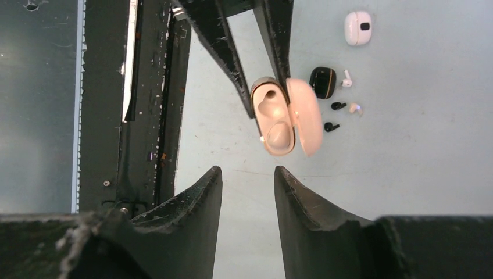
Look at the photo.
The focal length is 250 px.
L/R of the black earbud at column 329, row 127 w.r.t. gripper = right
the pale earbud at column 346, row 81 left-right offset from the fingertips (inches) = right: 6.8
axial distance tip to the black earbud at column 329, row 127 (inches) = 8.8
the pale earbud at column 346, row 81 offset from the gripper tips along pointing direction (inches) = 10.8
fingertips → the white charging case at column 281, row 113 (inches) = 1.7
